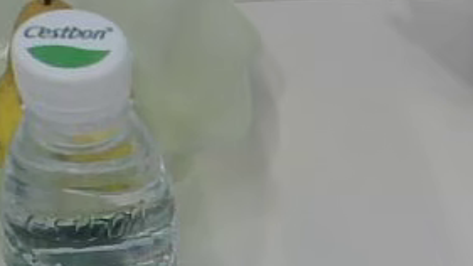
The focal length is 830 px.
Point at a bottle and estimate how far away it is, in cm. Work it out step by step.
Location: (88, 216)
Opposite edges: (0, 214), (174, 214)
Apparent size = 174 - 0 = 174 px
True size ≈ 5.4 cm
Distance = focal length × true size / apparent size = 830 × 5.4 / 174 = 25.8 cm
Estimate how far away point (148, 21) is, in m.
0.48
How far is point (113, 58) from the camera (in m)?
0.23
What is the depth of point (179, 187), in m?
0.44
